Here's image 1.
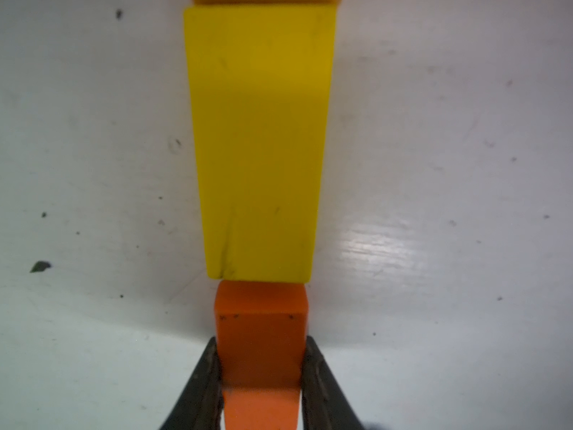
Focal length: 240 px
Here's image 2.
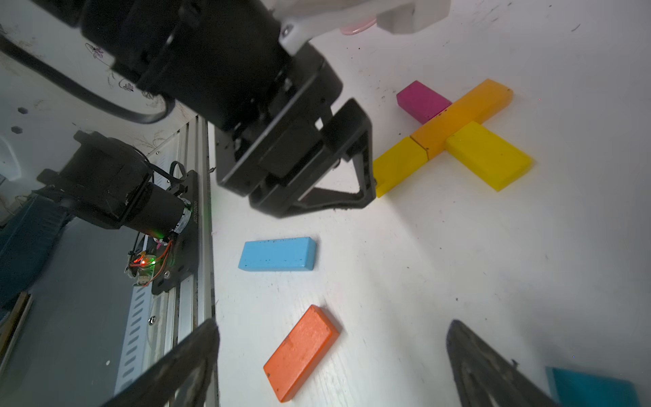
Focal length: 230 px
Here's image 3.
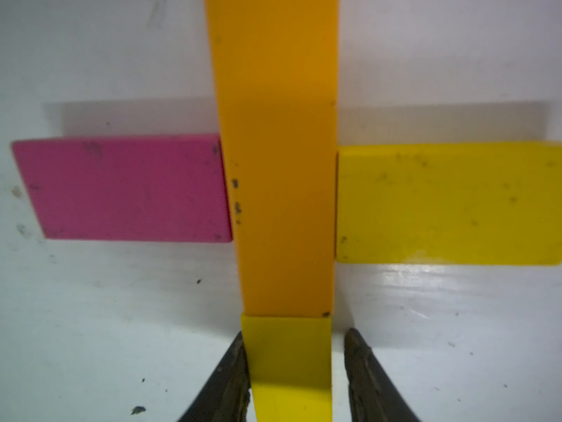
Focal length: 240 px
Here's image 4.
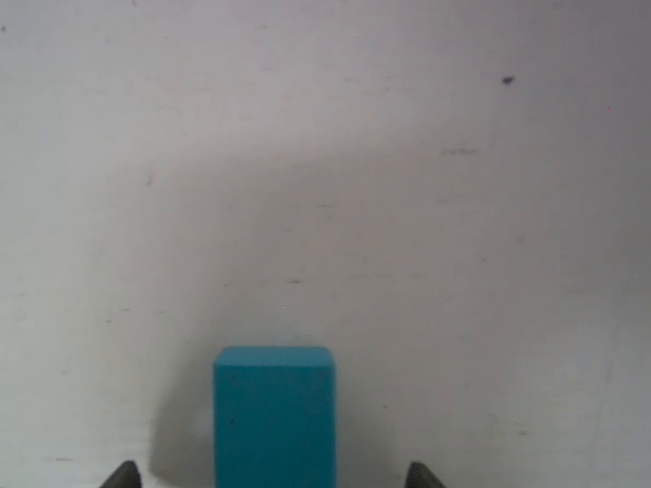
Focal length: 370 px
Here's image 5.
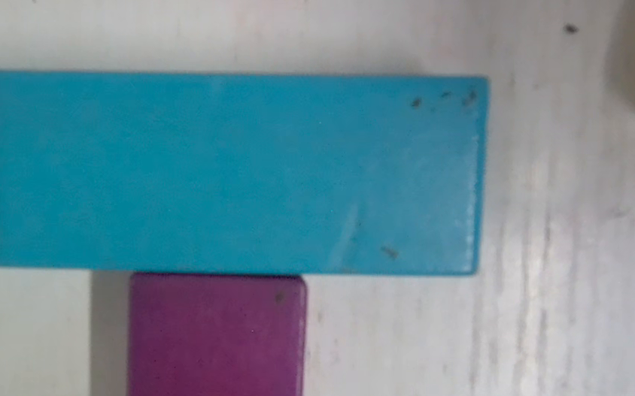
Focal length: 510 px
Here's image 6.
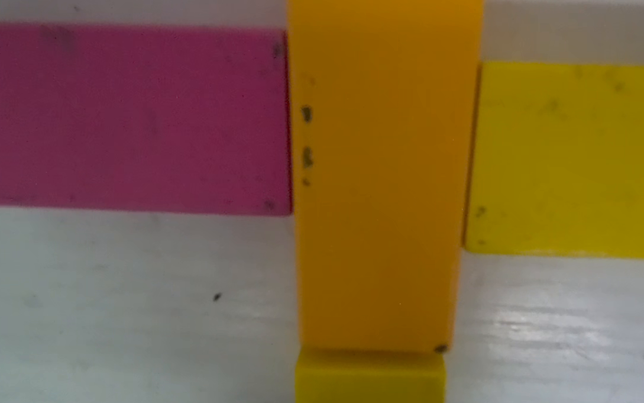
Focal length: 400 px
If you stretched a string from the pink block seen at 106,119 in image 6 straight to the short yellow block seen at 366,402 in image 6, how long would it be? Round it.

7 centimetres

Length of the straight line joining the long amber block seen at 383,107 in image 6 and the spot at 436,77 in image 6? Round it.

1 centimetre

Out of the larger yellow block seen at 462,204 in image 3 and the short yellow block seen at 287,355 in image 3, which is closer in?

the larger yellow block

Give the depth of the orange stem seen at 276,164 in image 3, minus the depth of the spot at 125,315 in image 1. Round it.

-3 centimetres

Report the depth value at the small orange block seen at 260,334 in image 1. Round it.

8 centimetres

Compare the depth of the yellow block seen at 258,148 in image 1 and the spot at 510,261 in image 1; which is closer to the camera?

the yellow block seen at 258,148 in image 1

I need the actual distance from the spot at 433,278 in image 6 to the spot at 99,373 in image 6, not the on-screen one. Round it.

9 centimetres

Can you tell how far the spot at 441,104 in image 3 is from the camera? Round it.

6 centimetres

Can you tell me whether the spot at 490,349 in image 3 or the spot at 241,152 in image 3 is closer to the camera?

the spot at 241,152 in image 3

